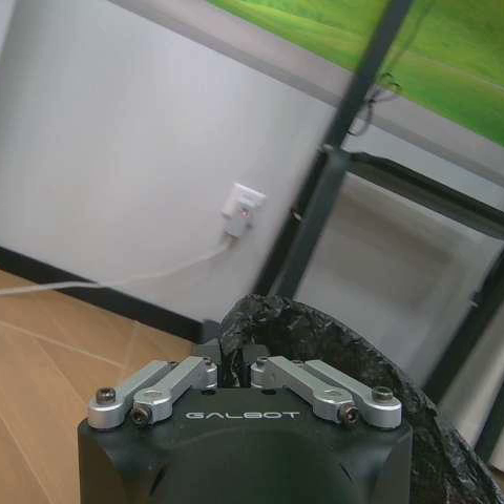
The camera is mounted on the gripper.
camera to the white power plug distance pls Around 100.8 cm
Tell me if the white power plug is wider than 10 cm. No
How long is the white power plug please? Around 12.2 cm
